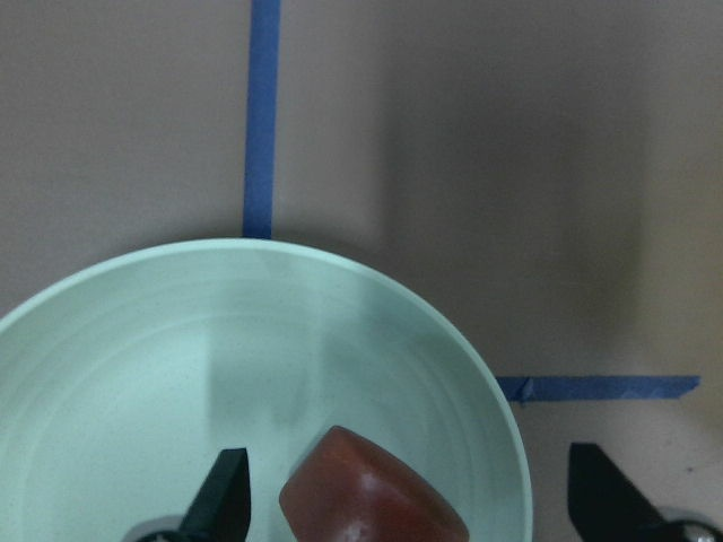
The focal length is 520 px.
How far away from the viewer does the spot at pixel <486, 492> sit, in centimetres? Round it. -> 19 centimetres
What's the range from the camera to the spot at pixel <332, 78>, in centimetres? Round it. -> 18 centimetres
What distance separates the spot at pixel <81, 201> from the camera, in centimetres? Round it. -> 17 centimetres
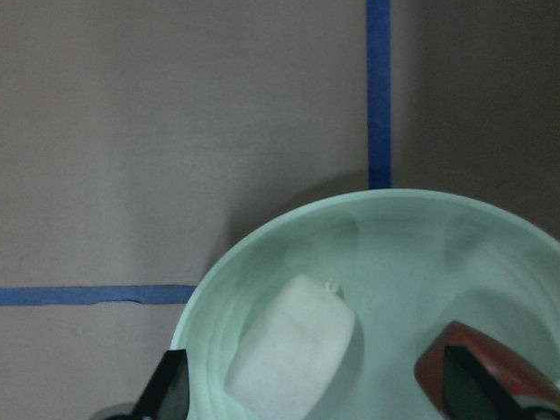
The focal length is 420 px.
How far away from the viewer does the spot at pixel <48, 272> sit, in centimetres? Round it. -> 21 centimetres
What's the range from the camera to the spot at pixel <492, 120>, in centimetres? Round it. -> 17 centimetres
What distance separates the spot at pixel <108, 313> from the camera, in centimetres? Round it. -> 21 centimetres
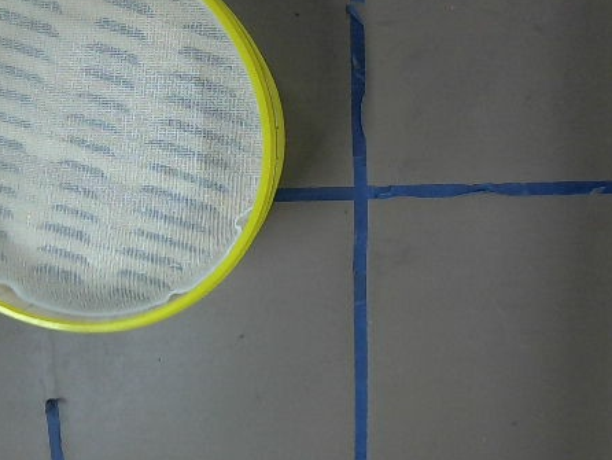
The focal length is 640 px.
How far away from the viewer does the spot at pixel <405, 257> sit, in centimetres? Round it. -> 48 centimetres
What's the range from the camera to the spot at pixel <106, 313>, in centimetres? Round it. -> 39 centimetres
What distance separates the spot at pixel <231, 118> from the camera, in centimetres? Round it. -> 38 centimetres
